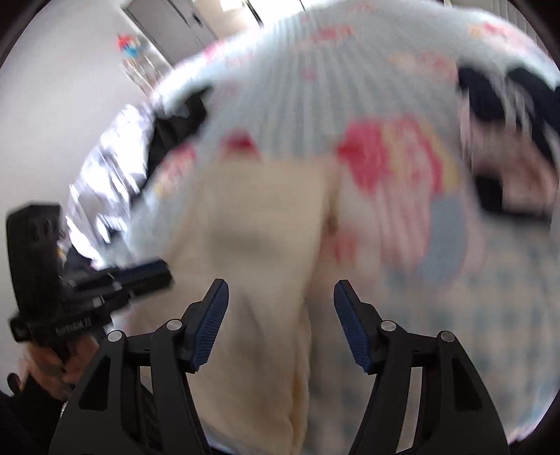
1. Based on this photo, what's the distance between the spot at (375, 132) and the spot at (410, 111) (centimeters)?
6.6 centimeters
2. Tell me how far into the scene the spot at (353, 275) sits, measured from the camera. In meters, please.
0.144 meters
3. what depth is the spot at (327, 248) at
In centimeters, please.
16.5 centimeters
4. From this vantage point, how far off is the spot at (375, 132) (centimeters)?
20.5 centimeters
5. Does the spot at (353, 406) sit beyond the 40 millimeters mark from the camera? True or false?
true
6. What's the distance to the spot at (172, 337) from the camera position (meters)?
0.065 meters
